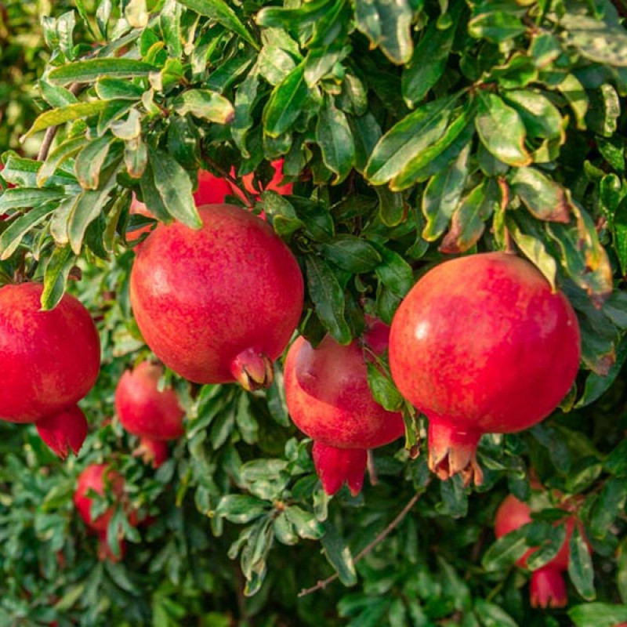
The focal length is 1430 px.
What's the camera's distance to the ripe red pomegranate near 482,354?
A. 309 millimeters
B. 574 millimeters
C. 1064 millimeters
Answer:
B
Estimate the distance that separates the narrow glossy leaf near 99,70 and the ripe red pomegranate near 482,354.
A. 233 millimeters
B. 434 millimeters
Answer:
A
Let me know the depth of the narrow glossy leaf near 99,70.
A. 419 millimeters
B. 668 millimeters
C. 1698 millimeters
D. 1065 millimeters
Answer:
B
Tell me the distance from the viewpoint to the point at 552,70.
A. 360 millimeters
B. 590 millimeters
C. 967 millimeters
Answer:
B
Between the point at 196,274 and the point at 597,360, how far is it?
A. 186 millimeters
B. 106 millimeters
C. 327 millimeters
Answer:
A
